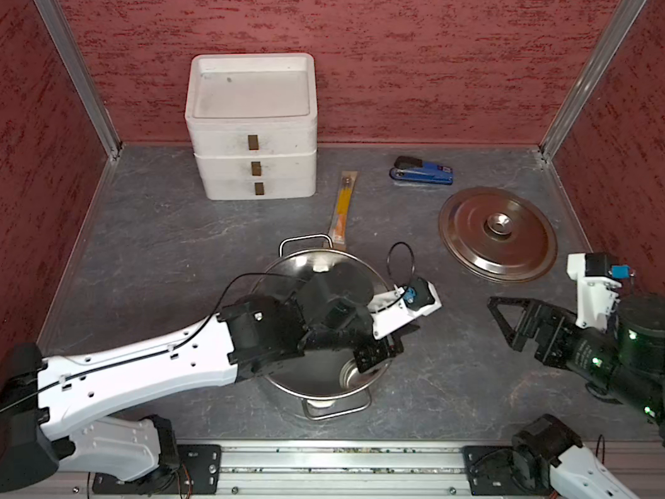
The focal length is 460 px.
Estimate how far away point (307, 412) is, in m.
0.67
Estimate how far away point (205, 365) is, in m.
0.46
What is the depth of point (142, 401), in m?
0.46
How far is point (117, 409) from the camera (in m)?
0.45
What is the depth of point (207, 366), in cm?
45.9
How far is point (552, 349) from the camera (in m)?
0.53
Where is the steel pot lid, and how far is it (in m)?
(498, 234), 1.038 m
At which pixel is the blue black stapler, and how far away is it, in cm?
(408, 168), 118.6 cm
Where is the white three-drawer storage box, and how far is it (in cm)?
(251, 120), 93.1 cm
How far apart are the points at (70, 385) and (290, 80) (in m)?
0.77
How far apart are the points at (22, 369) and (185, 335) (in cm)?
14.5
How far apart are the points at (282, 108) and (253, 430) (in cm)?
61.4
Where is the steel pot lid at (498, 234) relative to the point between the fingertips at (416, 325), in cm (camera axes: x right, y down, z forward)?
27.6, -9.1, 38.4
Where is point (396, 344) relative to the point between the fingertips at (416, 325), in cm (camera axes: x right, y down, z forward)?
-4.4, -0.3, -8.4
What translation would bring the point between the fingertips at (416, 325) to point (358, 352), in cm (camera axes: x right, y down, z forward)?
-8.8, 1.9, -5.2
